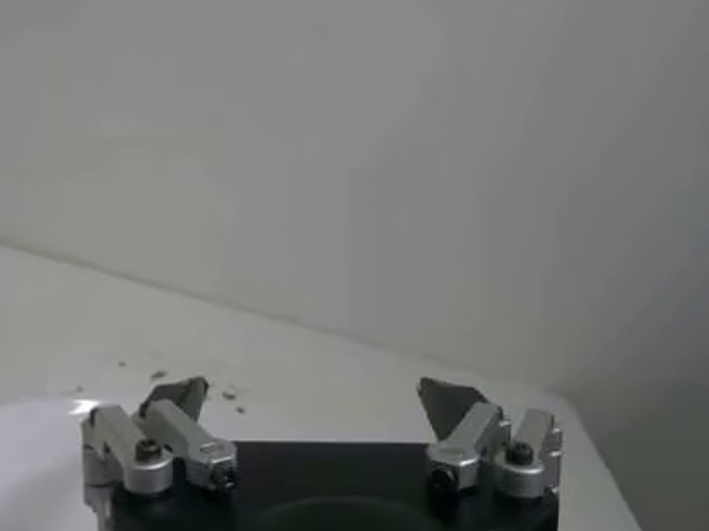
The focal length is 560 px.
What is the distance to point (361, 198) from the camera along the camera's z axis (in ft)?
1.659

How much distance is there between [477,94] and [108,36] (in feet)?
1.090

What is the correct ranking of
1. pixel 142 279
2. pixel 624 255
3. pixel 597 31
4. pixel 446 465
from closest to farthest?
pixel 446 465 < pixel 597 31 < pixel 624 255 < pixel 142 279

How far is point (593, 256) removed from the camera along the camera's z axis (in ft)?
1.645

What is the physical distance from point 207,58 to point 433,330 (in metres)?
0.322

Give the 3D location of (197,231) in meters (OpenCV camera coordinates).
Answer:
(-0.153, -0.033, 0.529)

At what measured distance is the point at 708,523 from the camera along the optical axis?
0.565m

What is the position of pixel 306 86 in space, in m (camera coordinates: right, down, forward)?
(-0.043, -0.156, 0.482)

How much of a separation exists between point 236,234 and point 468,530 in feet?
1.395

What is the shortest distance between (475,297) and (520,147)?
0.448ft

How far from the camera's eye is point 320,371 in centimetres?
47.1

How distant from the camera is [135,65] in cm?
49.0

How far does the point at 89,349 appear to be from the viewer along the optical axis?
411 mm

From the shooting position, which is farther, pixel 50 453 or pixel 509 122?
pixel 509 122

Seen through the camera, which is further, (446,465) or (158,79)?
(158,79)

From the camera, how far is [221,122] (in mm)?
497

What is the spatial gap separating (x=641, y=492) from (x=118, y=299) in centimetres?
52.6

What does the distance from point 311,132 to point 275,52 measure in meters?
0.075

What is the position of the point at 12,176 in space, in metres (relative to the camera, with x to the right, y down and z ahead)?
(-0.349, -0.091, 0.531)

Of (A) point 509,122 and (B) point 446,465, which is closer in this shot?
(B) point 446,465

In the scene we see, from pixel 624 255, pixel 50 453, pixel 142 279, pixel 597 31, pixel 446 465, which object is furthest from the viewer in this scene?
pixel 142 279

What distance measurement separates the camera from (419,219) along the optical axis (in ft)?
1.660

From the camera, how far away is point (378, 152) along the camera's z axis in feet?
1.616
